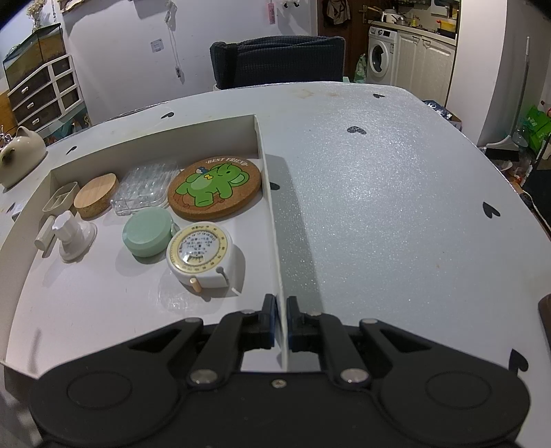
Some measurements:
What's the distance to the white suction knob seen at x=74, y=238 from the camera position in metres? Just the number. 0.200
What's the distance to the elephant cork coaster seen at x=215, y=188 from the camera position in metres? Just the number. 0.241
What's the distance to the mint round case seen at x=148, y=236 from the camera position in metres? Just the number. 0.196
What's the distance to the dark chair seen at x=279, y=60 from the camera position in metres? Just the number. 0.560
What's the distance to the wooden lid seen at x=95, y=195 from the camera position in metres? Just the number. 0.243
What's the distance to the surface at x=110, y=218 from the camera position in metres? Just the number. 0.238
